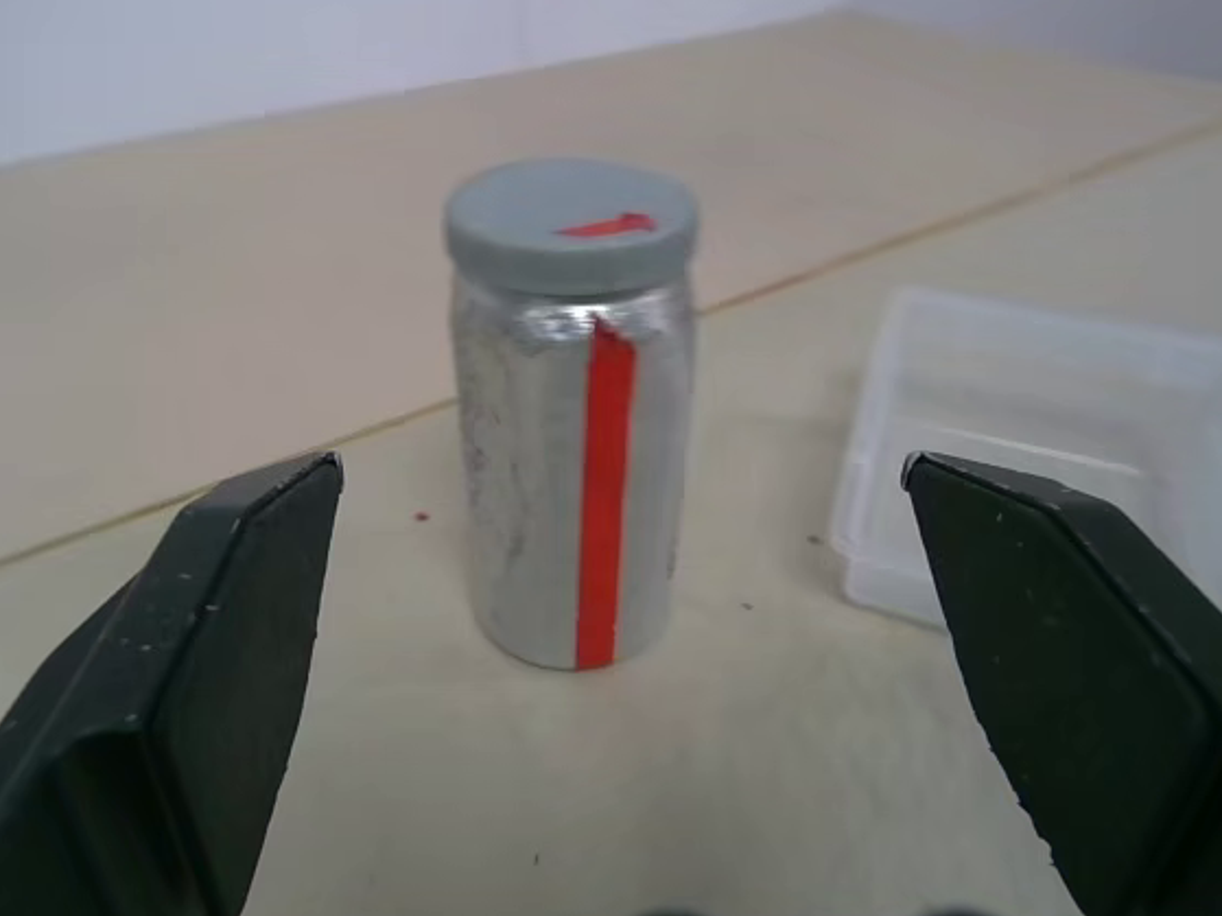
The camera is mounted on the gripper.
longest extent of the jar at (x=576, y=442) ... 4.6 in
the jar at (x=576, y=442) width estimate ... 1.9 in
the jar at (x=576, y=442) depth estimate ... 6.8 in
